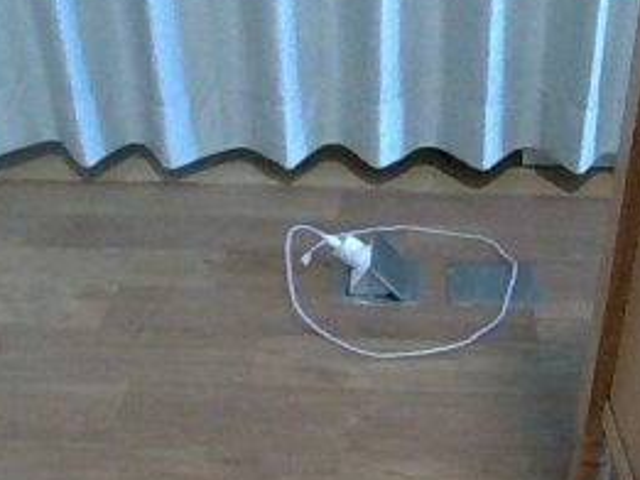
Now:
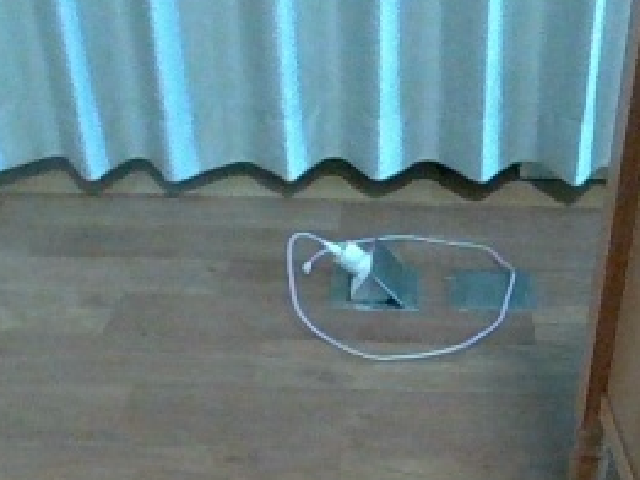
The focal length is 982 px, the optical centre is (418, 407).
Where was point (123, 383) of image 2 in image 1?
[119, 381]
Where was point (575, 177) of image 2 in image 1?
[578, 165]
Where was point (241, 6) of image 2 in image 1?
out of view
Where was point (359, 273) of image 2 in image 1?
[358, 266]
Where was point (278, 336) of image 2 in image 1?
[276, 332]
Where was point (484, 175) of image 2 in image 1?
[486, 162]
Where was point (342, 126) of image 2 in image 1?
[341, 112]
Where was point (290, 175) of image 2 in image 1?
[289, 161]
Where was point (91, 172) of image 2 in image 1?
[87, 158]
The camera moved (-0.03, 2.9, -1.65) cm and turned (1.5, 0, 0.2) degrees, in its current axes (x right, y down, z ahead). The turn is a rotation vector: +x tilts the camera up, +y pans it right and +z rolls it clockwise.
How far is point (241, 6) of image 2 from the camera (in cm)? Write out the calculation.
In image 1: out of view, so can't triangulate
Depth by eye ~ 141.9 cm
